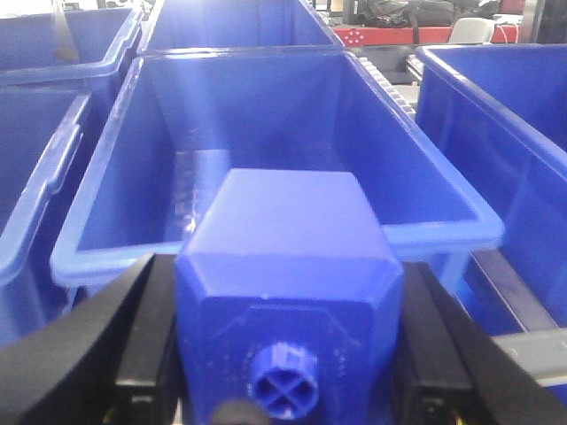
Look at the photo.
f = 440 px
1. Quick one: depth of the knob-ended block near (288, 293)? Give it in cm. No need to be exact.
7
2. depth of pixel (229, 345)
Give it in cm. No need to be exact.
8
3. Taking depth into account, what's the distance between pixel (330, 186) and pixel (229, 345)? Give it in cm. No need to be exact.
5
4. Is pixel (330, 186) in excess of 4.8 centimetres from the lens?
Yes.
